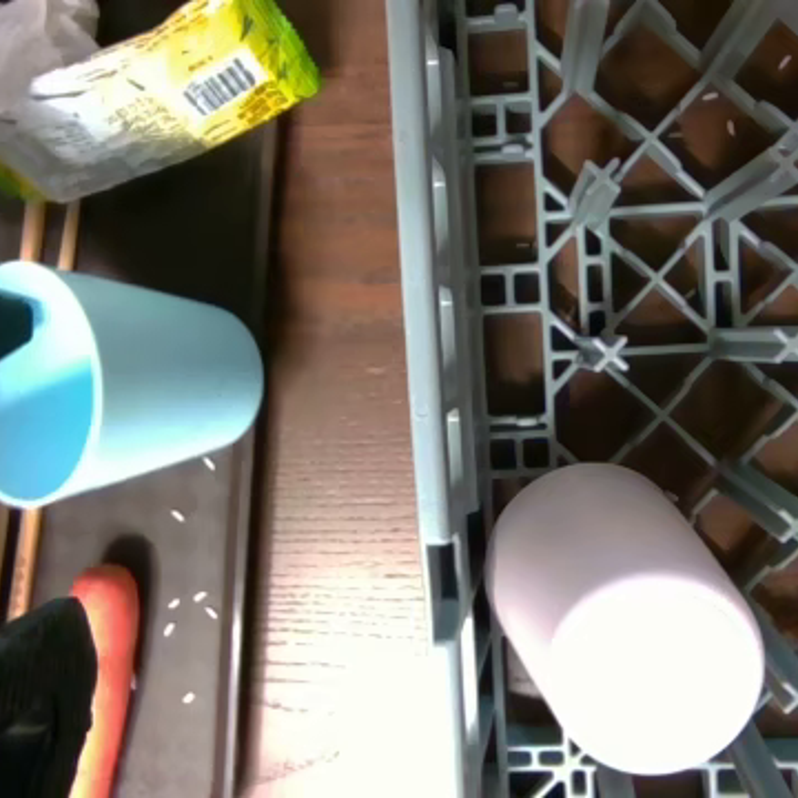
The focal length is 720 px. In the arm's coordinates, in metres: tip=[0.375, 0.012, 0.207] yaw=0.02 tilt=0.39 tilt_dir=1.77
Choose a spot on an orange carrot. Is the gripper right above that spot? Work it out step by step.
Orange carrot: at (105, 588)
Where the gripper would land: (513, 460)
Error right in the image ≈ -0.173 m
Error up in the image ≈ -0.058 m
Image right, in the arm's axes = (cos(yaw), sin(yaw)) = (cos(0.02), sin(0.02)) = (1.000, 0.020)
Image up, in the arm's axes = (-sin(yaw), cos(yaw)) = (-0.020, 1.000)
Move = error right × image right + error up × image up = -0.173 × (1.000, 0.020) + (-0.058) × (-0.020, 1.000) = (-0.172, -0.061) m
Target = tip + move = (0.375, 0.012) + (-0.172, -0.061) = (0.203, -0.049) m
Distance to move = √((-0.172)² + (-0.061)²) = 0.182 m
Lined up (within 0.02 m)? 0.182 ≥ 0.02, so no
